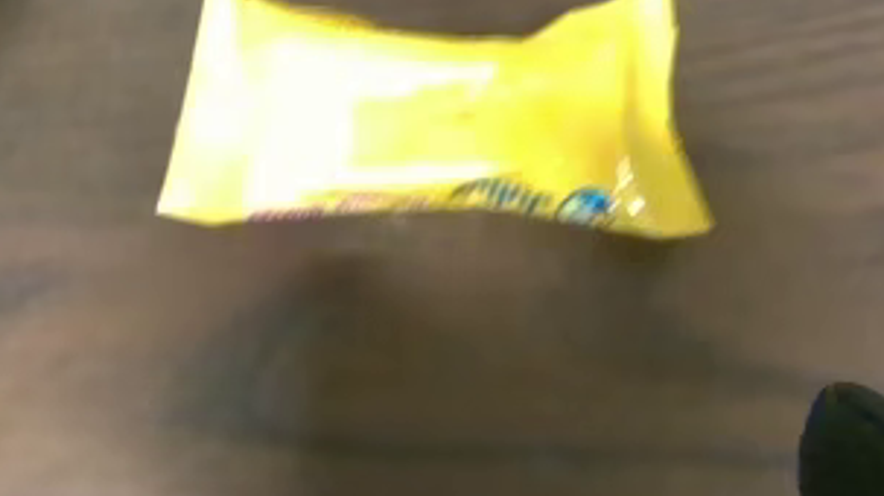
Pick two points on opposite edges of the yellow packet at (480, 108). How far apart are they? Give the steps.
Real size ~ 12.1 cm
Endpoints: (186, 104), (670, 111)
Apparent size = sqrt((670 - 186)**2 + (111 - 104)**2) = 484 px
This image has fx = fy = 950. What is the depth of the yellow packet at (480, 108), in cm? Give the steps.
Distance = focal length * real size / apparent size = 950 * 12.1 / 484 = 23.8 cm
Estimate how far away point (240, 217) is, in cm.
23.4
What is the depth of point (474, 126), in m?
0.223
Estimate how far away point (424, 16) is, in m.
0.269
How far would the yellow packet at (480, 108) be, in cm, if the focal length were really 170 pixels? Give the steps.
Distance = focal length * real size / apparent size = 170 * 12.1 / 484 = 4.2 cm
